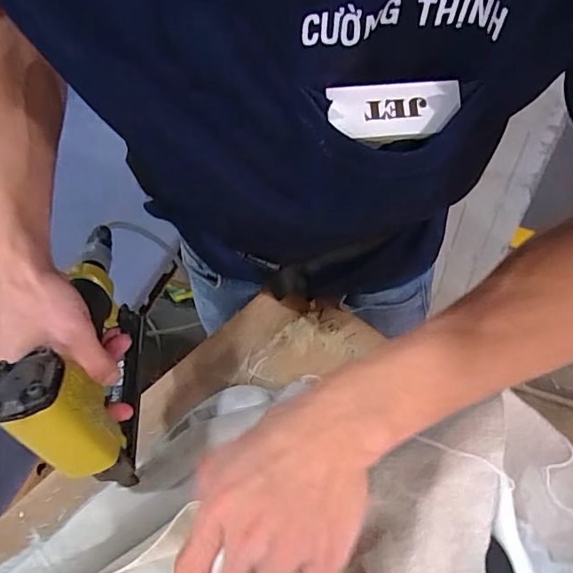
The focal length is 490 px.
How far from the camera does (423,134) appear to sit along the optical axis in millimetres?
220

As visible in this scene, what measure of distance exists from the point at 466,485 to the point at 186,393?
31.1 centimetres

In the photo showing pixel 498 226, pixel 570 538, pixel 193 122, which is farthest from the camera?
pixel 498 226

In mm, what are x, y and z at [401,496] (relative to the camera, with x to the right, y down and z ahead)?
(80, 147, 336)

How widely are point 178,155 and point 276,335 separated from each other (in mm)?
275

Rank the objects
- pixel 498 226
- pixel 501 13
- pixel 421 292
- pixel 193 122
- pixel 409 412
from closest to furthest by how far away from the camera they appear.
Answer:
pixel 501 13 → pixel 409 412 → pixel 193 122 → pixel 421 292 → pixel 498 226

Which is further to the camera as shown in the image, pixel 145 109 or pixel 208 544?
pixel 145 109

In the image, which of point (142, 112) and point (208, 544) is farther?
point (142, 112)

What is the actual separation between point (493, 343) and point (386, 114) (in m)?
0.130

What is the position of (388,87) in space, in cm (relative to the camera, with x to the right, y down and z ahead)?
(4.5, -8.6, 22.1)

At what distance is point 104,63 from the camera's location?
0.275 meters

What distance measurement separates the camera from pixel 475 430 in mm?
341

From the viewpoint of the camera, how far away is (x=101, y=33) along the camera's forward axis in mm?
254

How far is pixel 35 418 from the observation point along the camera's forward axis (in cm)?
29.2

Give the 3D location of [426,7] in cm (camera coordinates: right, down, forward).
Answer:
(5.4, -10.6, 19.7)

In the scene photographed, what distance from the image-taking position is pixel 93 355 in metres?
0.344

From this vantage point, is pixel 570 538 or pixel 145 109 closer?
pixel 145 109

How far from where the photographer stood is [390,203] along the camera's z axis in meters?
0.271

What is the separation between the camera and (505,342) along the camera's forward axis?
0.845 ft

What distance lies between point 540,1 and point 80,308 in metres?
0.310

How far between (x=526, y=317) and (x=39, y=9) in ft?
0.970

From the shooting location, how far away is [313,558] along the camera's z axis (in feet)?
0.812

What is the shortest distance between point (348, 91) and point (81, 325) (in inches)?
9.33
